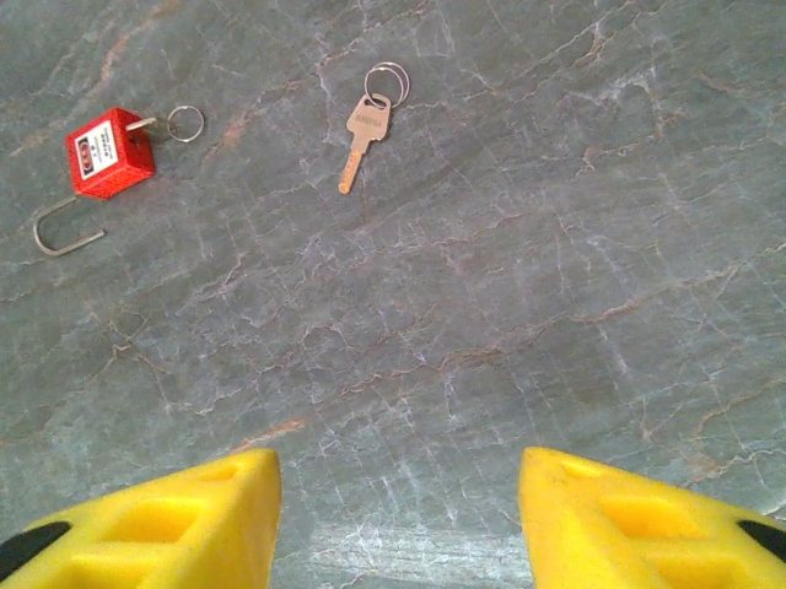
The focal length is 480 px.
Would nudging the key located at (365, 129) leftward in the camera's view give it more room from the padlock located at (112, 152)?
Answer:
no
If the padlock located at (112, 152) and the key located at (365, 129) swapped places, which way would the padlock located at (112, 152) have to move across the image, right or left?
Answer:
right
